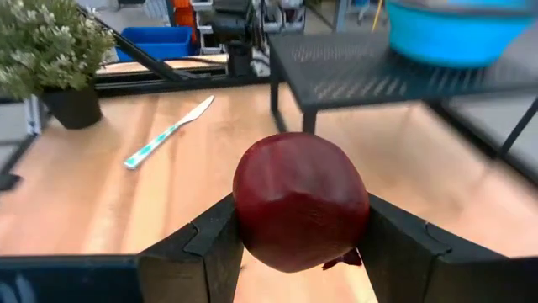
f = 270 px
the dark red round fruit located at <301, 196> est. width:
1.6 inches
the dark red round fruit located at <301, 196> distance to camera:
3.1 inches
